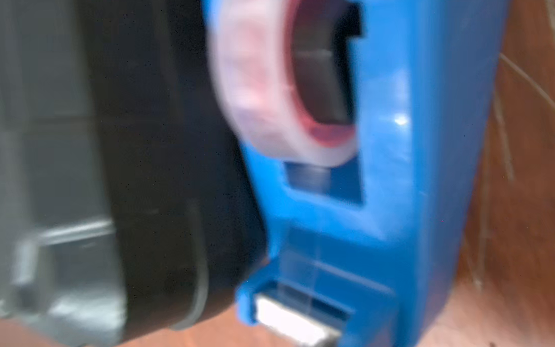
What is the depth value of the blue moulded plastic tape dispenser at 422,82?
The depth is 0.056 metres.
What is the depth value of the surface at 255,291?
The depth is 0.088 metres.
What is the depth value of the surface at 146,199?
The depth is 0.081 metres.
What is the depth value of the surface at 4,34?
The depth is 0.079 metres.
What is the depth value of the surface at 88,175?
The depth is 0.077 metres.
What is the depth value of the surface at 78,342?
The depth is 0.092 metres.
